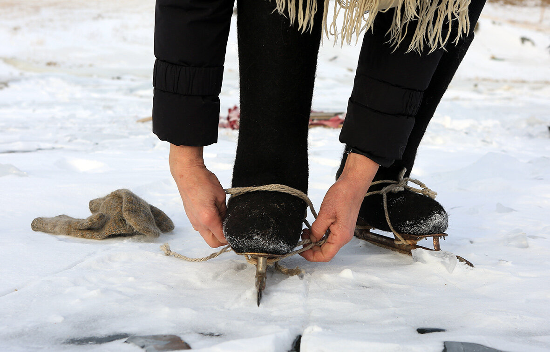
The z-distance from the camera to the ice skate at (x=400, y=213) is 41.6 inches.
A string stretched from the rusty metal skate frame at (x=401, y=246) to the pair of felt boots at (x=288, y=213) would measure 9.4 inches.
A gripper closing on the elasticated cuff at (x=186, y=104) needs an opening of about 4.2 inches.
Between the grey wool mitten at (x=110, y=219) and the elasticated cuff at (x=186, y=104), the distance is 12.1 inches.
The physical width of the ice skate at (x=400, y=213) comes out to 4.6 inches.
